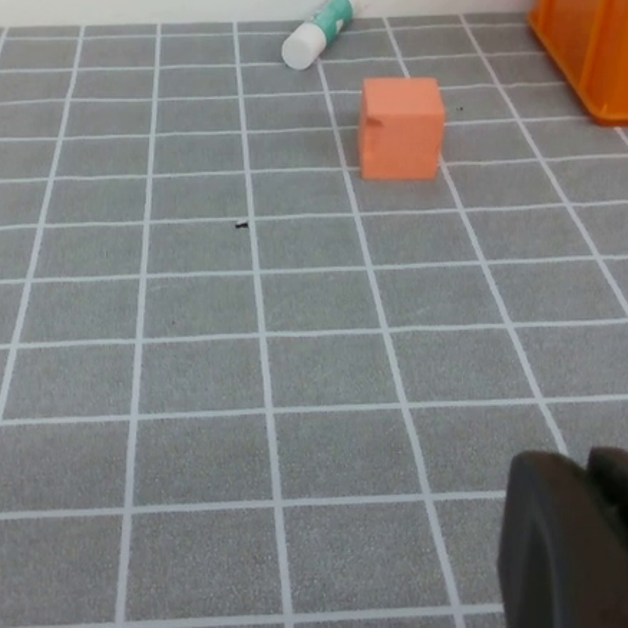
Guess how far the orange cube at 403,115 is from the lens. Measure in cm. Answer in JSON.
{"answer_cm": 41.2}

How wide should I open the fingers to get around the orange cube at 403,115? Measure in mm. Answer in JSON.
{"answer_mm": 39}

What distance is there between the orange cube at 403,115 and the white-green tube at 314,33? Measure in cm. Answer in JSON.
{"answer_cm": 14.5}

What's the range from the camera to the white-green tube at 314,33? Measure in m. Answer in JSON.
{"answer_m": 0.533}

